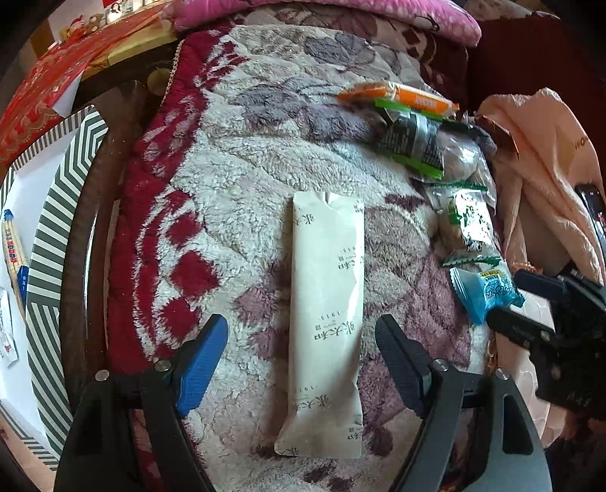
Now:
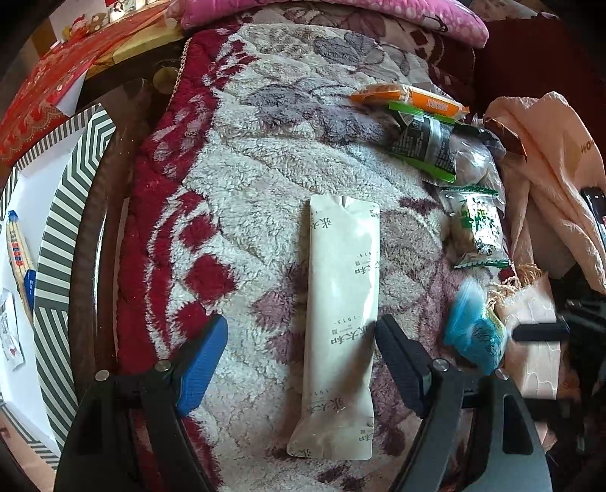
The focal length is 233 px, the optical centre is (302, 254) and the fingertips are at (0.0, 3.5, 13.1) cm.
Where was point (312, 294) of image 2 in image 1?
[296, 289]
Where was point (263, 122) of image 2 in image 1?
[249, 121]
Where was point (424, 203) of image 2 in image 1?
[411, 200]
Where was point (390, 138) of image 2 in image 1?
[376, 136]
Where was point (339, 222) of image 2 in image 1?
[323, 218]
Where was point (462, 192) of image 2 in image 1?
[450, 188]
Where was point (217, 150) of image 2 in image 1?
[204, 150]
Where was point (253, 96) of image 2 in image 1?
[241, 96]
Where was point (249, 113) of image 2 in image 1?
[235, 113]
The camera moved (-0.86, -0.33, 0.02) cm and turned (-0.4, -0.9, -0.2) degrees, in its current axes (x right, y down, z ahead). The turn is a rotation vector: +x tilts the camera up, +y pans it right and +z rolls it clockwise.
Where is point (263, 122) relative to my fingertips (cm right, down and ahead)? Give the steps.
Match in image 1: (249, 121)
Lens distortion: too large to triangulate
Depth ≈ 15.5 cm
Right of the camera ≈ -2.9 cm
Down from the camera ≈ -10.1 cm
From the fingertips = (right, down, depth) - fingertips = (-2.9, -10.1, 15.5) - (0.0, 3.5, 13.1) = (-2.9, -13.6, 2.4) cm
Between the fingers? no
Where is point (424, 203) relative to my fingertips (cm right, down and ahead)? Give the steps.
Match in image 1: (411, 200)
Lens distortion: too large to triangulate
Depth ≈ 16.4 cm
Right of the camera ≈ 9.7 cm
Down from the camera ≈ -4.1 cm
From the fingertips = (right, down, depth) - fingertips = (9.7, -4.1, 16.4) - (0.0, 3.5, 13.1) = (9.7, -7.6, 3.3) cm
Between the fingers? no
